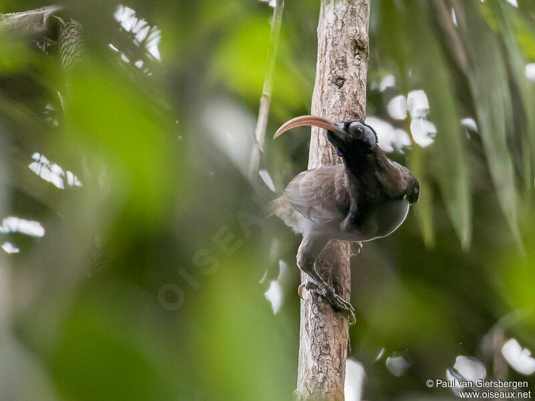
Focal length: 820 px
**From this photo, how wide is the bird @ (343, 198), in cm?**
Approx. 11.6 centimetres.

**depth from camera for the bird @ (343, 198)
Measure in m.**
Approx. 0.830 metres.

